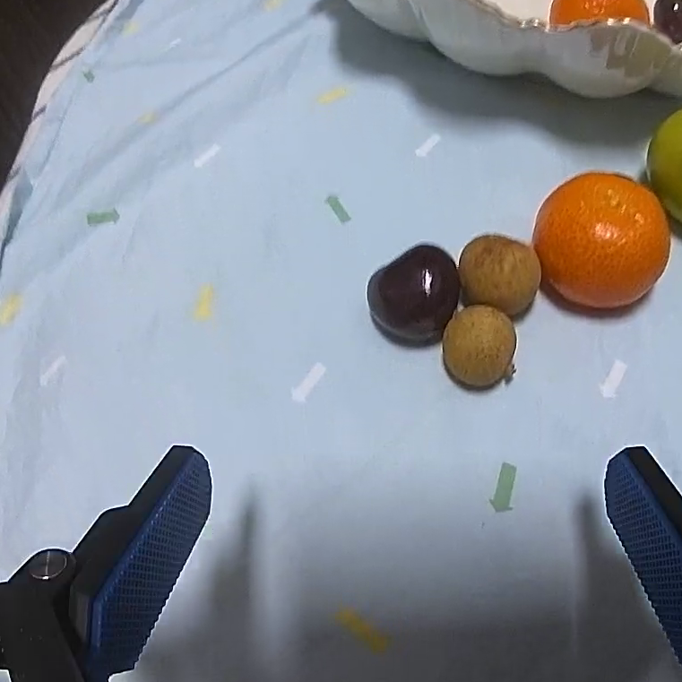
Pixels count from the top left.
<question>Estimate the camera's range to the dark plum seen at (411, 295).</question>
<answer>6.4 inches</answer>
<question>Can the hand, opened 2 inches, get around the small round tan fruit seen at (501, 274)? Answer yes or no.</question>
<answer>yes</answer>
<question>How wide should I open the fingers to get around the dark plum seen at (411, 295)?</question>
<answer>1.1 inches</answer>
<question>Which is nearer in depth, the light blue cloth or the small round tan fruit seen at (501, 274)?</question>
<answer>the light blue cloth</answer>
